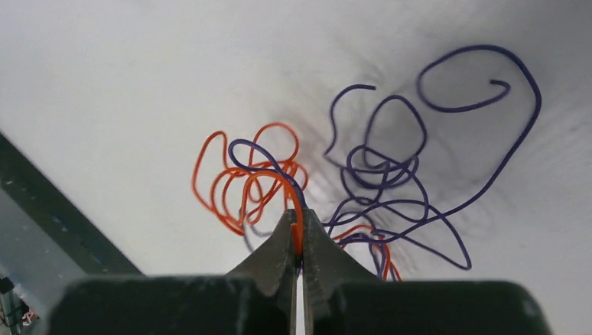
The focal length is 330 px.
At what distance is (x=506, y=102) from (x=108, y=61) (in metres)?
0.246

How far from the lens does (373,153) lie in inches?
6.59

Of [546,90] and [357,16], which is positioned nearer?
[546,90]

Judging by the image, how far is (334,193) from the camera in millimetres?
191

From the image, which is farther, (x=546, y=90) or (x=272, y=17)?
(x=272, y=17)

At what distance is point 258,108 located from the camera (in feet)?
0.626

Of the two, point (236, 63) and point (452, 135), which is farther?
point (236, 63)

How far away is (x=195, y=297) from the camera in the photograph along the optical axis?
1.26 inches

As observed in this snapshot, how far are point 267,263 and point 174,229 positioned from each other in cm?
23.4

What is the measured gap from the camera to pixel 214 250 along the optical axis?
0.904ft

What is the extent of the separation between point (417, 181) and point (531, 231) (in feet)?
0.179

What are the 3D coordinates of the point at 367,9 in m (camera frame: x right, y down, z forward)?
(0.030, -0.067, 0.141)

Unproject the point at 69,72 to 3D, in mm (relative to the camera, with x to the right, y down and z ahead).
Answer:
(-178, -75, 264)

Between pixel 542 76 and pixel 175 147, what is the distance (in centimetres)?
21.7

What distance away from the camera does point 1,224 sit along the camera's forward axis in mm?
549

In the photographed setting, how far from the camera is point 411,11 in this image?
133 millimetres

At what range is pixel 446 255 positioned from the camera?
0.566ft
